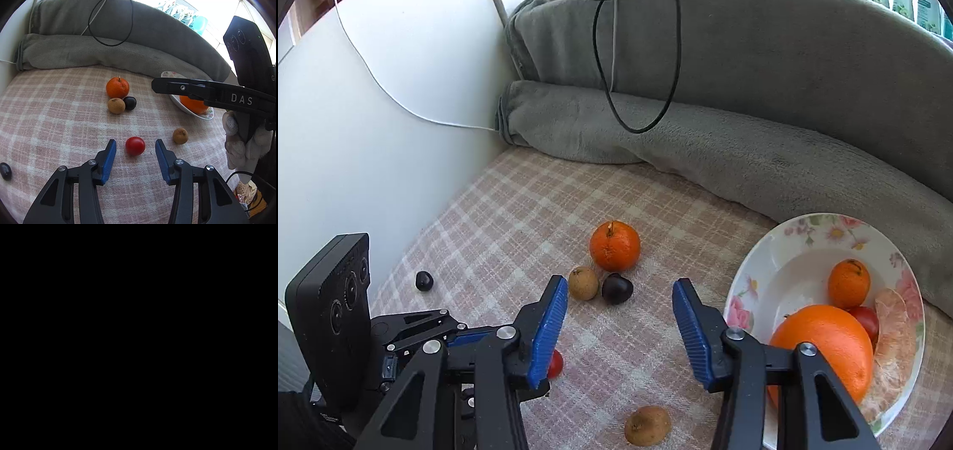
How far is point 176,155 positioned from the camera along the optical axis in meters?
0.155

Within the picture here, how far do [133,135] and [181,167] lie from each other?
9.5 cm

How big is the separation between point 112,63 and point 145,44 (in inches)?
4.41

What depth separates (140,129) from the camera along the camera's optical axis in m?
0.166

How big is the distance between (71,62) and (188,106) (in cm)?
28.8

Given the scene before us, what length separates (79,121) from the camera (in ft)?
0.449

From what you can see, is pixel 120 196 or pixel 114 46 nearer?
pixel 120 196

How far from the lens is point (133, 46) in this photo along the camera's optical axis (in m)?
0.228

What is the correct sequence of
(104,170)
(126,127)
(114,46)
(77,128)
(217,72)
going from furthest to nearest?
1. (217,72)
2. (114,46)
3. (126,127)
4. (77,128)
5. (104,170)

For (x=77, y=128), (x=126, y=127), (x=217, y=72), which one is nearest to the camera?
(x=77, y=128)

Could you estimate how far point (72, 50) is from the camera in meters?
0.183

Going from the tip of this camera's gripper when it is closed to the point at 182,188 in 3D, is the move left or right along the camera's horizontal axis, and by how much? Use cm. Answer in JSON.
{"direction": "right", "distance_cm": 2.8}

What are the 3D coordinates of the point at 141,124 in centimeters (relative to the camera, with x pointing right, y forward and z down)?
(0.9, 17.2, 1.6)

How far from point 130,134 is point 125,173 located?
5.9cm

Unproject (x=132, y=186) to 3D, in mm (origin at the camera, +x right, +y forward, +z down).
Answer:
(-3, 105, 85)

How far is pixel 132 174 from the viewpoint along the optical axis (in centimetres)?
11.5

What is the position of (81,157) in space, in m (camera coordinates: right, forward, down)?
(-0.066, 0.108, 0.051)

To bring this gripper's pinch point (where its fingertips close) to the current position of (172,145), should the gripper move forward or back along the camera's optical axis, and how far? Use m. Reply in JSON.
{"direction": "forward", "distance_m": 0.036}

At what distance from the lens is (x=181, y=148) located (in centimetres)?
16.9

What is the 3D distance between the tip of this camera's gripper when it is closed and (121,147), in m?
0.022

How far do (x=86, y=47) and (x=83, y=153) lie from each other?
22.2 cm

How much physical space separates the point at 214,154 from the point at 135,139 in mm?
203

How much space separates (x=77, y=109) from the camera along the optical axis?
0.147 metres

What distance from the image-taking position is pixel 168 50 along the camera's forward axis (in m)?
0.275

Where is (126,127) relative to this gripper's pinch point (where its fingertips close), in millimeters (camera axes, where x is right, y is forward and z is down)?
(-14, 29, -15)

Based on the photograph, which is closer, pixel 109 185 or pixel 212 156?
pixel 109 185

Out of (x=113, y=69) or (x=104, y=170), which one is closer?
(x=104, y=170)
